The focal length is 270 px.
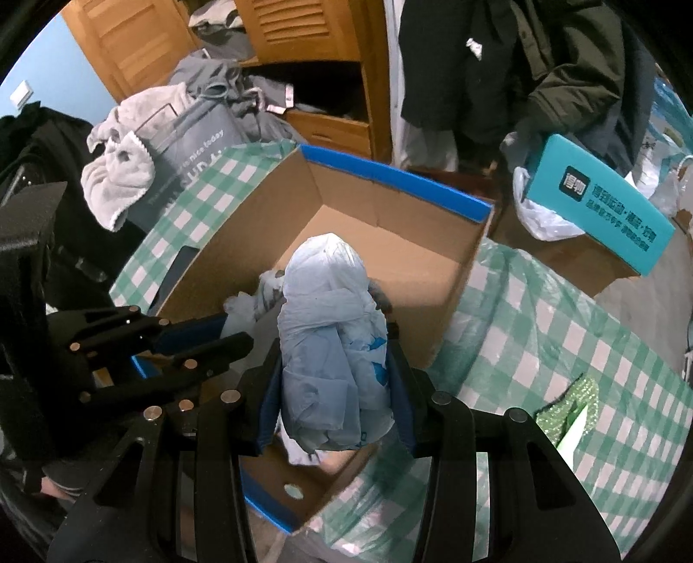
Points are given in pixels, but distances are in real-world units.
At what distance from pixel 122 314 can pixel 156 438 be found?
118mm

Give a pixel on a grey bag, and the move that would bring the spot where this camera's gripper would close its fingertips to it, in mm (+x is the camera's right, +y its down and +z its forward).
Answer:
(195, 147), offset (-302, -322, 336)

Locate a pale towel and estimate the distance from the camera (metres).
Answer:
(116, 177), 0.352 metres

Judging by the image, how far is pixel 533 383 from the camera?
219mm

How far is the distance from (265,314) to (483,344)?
0.23 metres

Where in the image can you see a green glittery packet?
(571, 411)

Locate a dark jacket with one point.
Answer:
[563, 65]

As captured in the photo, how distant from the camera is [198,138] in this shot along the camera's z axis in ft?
1.51

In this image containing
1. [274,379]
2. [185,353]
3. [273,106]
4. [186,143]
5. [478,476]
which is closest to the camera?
[274,379]

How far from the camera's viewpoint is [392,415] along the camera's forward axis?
9.1 centimetres

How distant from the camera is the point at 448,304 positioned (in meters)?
0.28

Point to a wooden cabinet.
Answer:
[302, 39]

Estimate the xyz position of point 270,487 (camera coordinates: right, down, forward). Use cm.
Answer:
(-5.3, 17.0, 16.5)

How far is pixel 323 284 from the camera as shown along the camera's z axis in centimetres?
10.7

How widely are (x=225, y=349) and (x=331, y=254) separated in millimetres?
86

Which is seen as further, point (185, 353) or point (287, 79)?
point (287, 79)

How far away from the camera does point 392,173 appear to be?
0.24 metres

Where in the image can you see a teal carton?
(607, 208)

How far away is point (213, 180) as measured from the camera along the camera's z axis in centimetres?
46.3

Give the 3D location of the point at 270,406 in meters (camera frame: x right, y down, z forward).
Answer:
(-0.022, 0.042, 0.081)

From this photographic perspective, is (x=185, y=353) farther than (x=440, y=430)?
Yes

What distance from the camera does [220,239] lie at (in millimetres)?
257
